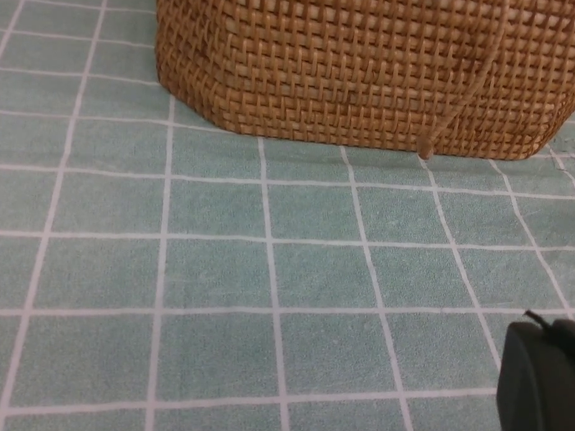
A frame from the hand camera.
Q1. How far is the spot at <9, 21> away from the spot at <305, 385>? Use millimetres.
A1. 305

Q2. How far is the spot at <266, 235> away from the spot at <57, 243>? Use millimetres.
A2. 94

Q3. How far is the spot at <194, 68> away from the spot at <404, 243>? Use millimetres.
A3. 147

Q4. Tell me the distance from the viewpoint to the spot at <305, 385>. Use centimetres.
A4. 22.5

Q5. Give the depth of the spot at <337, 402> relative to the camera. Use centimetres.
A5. 22.2

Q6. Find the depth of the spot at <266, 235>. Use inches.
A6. 11.1

